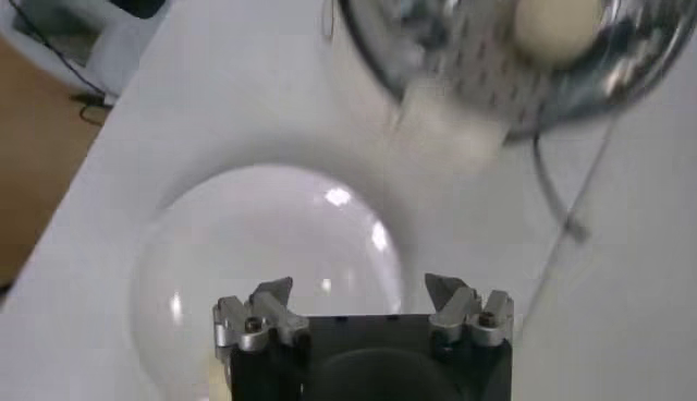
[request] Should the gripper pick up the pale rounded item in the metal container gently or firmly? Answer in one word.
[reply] Gently
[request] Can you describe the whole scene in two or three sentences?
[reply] A robot gripper is held above a light tabletop with a shiny round plate partly behind it. Near the top is a round metal container with holes in its base and a pale, rounded item inside. A dark cable lies on the table, and a brown floor shows past the table's edge.
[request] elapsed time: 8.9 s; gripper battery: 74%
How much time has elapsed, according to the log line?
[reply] 8.9 s
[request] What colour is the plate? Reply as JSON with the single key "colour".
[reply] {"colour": "white"}
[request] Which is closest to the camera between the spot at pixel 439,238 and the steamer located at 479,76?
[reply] The steamer located at 479,76
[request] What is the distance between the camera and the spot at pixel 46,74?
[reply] 101.8 centimeters
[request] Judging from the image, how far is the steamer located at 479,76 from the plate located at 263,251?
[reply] 30.1 centimeters
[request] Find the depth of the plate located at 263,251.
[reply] 43.3 centimeters
